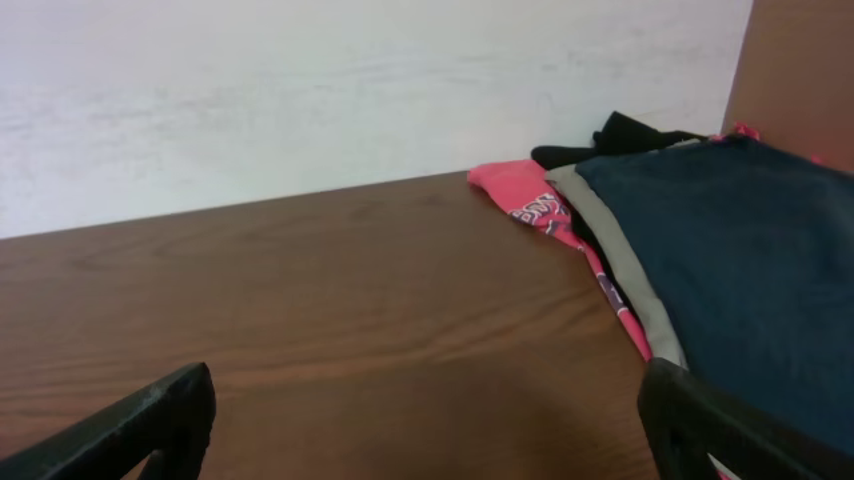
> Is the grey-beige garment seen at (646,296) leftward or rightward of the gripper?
right
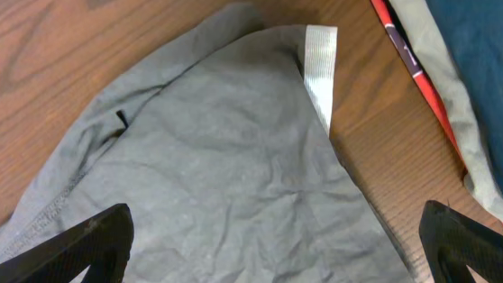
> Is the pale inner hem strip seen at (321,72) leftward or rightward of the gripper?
right
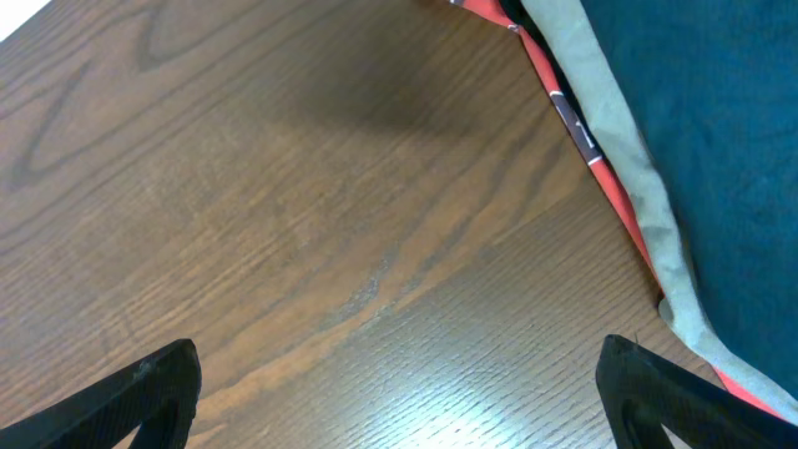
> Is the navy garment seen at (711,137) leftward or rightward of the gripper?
right
